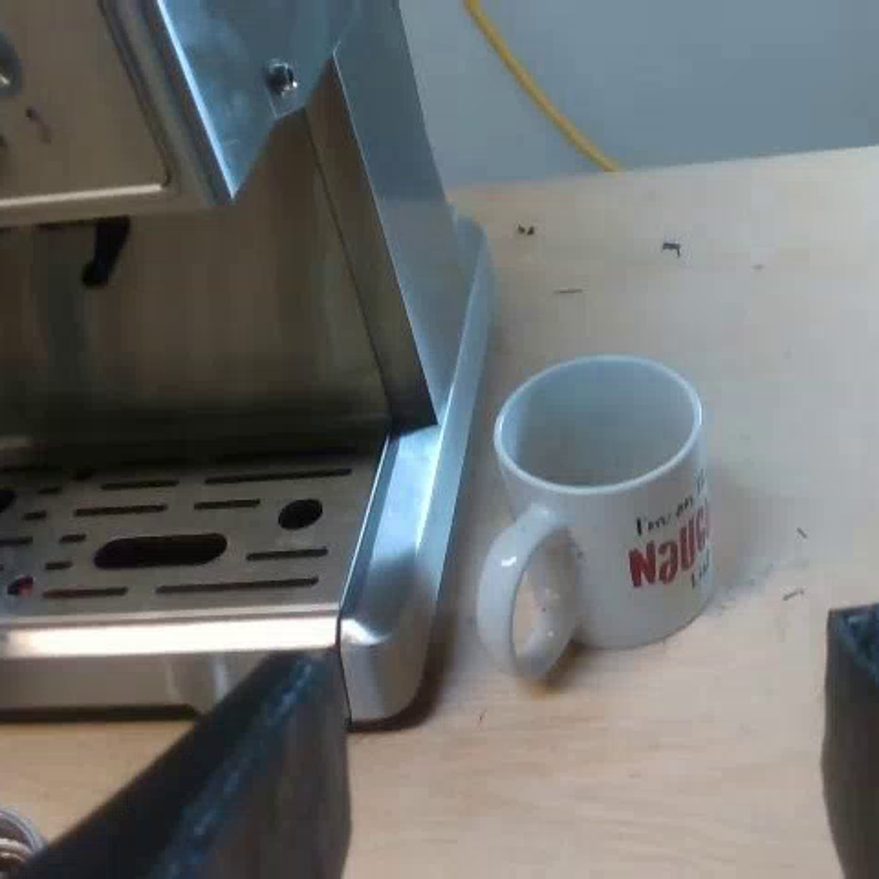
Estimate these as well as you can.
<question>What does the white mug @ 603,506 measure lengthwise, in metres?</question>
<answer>That's around 0.121 metres.</answer>
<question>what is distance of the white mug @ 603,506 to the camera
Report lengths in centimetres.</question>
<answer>That's 40.8 centimetres.</answer>
